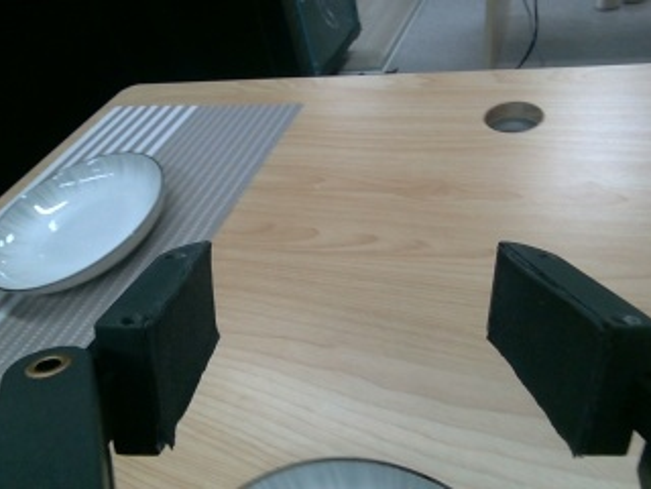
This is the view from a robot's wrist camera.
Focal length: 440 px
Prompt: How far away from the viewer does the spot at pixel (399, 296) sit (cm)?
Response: Estimated at 29.8 cm.

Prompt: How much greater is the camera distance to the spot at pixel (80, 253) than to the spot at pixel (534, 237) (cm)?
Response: The spot at pixel (80, 253) is 9.8 cm farther back.

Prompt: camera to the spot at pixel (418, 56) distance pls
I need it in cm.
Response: About 185.8 cm.

